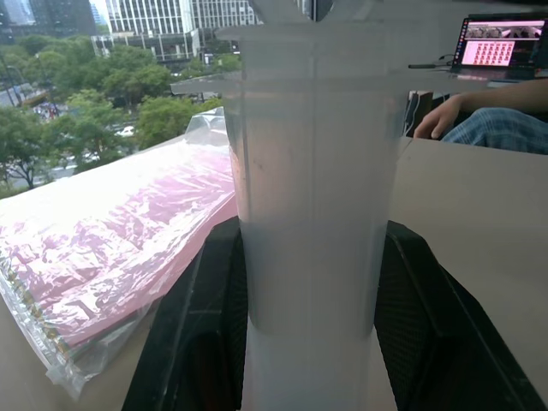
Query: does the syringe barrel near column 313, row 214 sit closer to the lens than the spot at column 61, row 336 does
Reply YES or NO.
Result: YES.
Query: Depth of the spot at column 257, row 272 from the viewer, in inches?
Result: 3.2in.
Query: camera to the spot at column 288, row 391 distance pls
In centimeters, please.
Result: 9.2cm.
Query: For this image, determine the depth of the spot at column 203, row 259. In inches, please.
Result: 2.9in.
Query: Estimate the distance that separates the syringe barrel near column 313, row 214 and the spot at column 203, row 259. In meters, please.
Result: 0.026m.
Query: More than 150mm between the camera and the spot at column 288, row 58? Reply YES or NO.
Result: NO.
